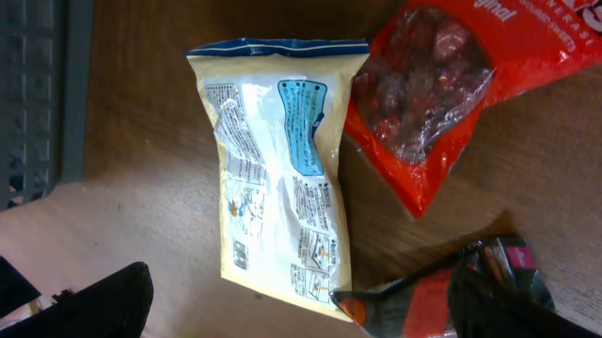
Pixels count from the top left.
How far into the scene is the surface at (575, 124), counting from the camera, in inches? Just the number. 6.9
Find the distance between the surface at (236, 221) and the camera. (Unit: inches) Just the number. 10.4
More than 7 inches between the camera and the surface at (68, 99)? yes
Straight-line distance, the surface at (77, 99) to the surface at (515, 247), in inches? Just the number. 17.9
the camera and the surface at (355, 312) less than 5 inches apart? no
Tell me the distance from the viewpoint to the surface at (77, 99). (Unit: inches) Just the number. 14.2
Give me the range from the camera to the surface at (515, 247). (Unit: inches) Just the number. 7.3
